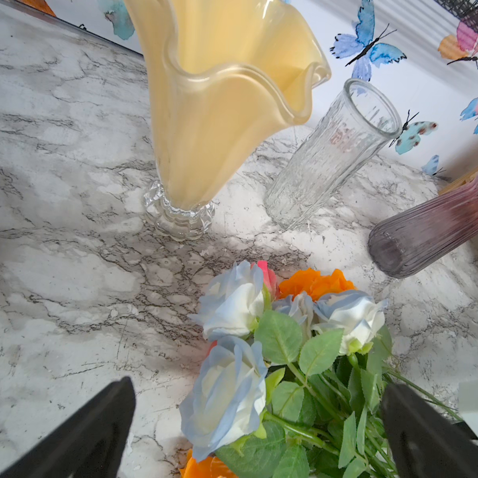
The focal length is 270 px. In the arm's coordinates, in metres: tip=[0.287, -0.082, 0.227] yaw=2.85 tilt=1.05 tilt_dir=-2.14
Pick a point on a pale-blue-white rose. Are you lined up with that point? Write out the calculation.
Pale-blue-white rose: at (222, 405)
Where the gripper would land, going straight down: (185, 402)
Offset right in the image: about 0.020 m
Offset up in the image: about -0.002 m
Image right, in the arm's axes = (cos(yaw), sin(yaw)) = (cos(2.85), sin(2.85)) = (-0.958, 0.287)
Image up, in the arm's axes = (-sin(yaw), cos(yaw)) = (-0.287, -0.958)
Move = offset right * image right + offset up * image up = 0.020 * (-0.958, 0.287) + (-0.002) * (-0.287, -0.958) = (-0.019, 0.008) m
Target = tip + move = (0.287, -0.082) + (-0.019, 0.008) = (0.268, -0.074) m
Length of the move = sqrt((-0.019)^2 + 0.008^2) = 0.021 m
Lined up (within 0.02 m)? 0.021 >= 0.02, so no
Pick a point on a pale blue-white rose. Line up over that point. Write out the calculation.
Pale blue-white rose: at (347, 311)
Where the gripper would land, going straight down: (185, 402)
Offset right in the image: about 0.117 m
Offset up in the image: about 0.062 m
Image right, in the arm's axes = (cos(yaw), sin(yaw)) = (cos(2.85), sin(2.85)) = (-0.958, 0.287)
Image up, in the arm's axes = (-sin(yaw), cos(yaw)) = (-0.287, -0.958)
Move = offset right * image right + offset up * image up = 0.117 * (-0.958, 0.287) + 0.062 * (-0.287, -0.958) = (-0.130, -0.026) m
Target = tip + move = (0.287, -0.082) + (-0.130, -0.026) = (0.157, -0.108) m
Length of the move = sqrt((-0.130)^2 + (-0.026)^2) = 0.133 m
Lined up before moving (within 0.02 m)? 0.133 >= 0.02, so no
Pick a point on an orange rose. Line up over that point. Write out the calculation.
Orange rose: at (305, 281)
Where the gripper would land, going straight down: (185, 402)
Offset right in the image: about 0.130 m
Offset up in the image: about 0.116 m
Image right, in the arm's axes = (cos(yaw), sin(yaw)) = (cos(2.85), sin(2.85)) = (-0.958, 0.287)
Image up, in the arm's axes = (-sin(yaw), cos(yaw)) = (-0.287, -0.958)
Move = offset right * image right + offset up * image up = 0.130 * (-0.958, 0.287) + 0.116 * (-0.287, -0.958) = (-0.158, -0.074) m
Target = tip + move = (0.287, -0.082) + (-0.158, -0.074) = (0.129, -0.156) m
Length of the move = sqrt((-0.158)^2 + (-0.074)^2) = 0.174 m
Lined up before moving (within 0.02 m)? 0.174 >= 0.02, so no
